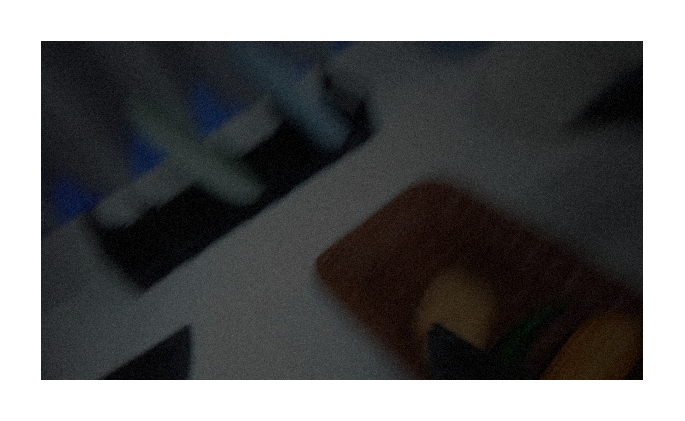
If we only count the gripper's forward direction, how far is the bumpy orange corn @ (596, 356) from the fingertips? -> roughly 0.214 meters
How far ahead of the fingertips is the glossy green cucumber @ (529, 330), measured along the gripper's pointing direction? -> roughly 0.267 meters
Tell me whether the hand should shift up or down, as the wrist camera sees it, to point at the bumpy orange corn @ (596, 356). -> down
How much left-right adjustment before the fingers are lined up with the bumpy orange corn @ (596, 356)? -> right by 0.223 meters
